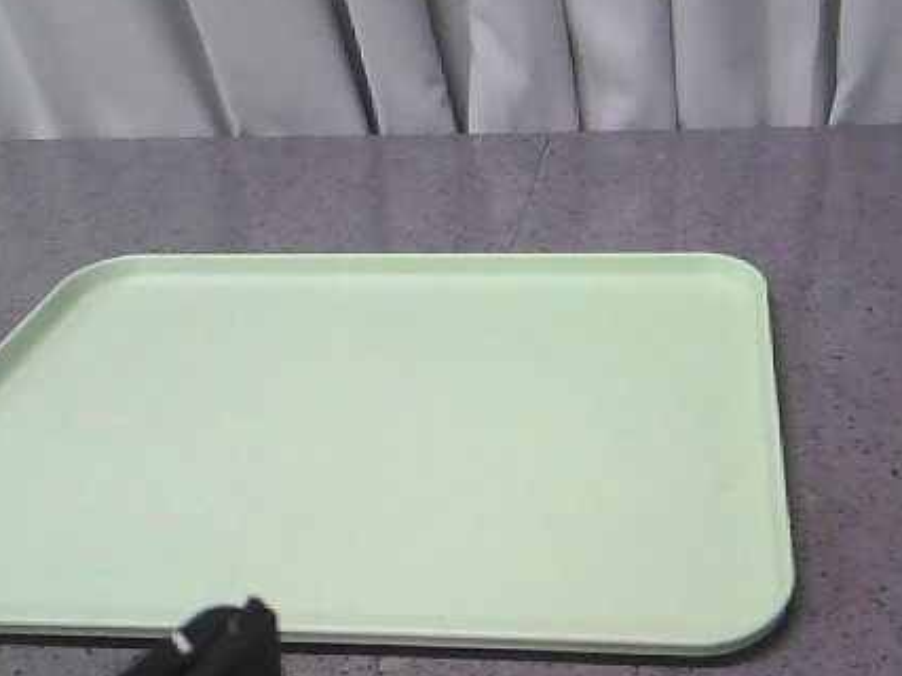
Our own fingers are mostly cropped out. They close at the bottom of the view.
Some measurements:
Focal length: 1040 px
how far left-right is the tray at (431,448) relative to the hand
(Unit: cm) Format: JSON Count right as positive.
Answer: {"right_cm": -6.7}
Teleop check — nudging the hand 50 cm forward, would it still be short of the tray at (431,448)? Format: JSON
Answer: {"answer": false}
